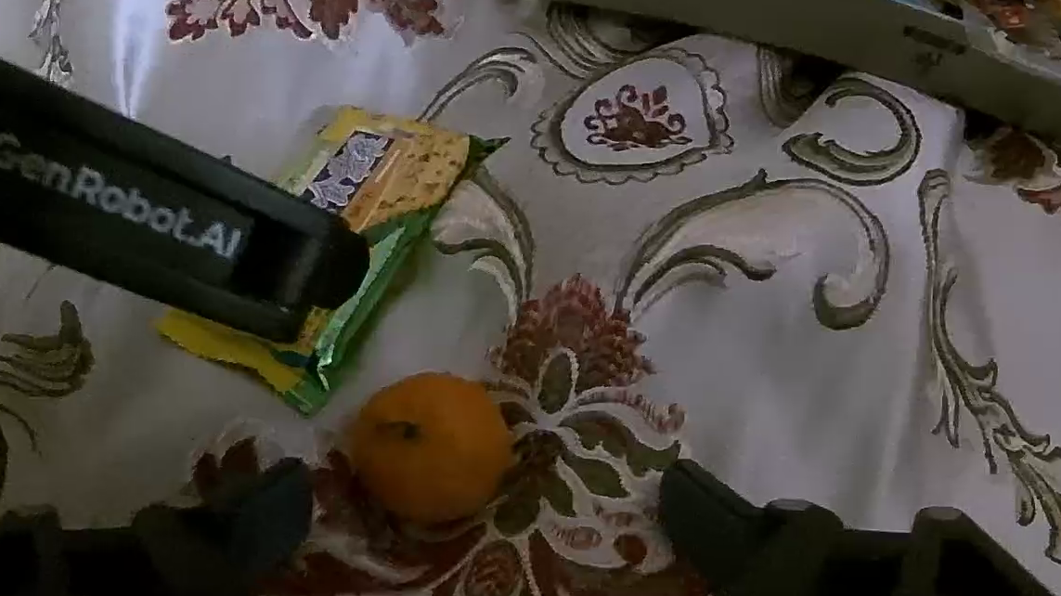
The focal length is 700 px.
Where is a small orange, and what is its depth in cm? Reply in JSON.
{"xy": [433, 447], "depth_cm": 15.2}
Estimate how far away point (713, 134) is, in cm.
23.0
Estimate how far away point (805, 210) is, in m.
0.178
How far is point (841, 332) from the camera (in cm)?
16.6
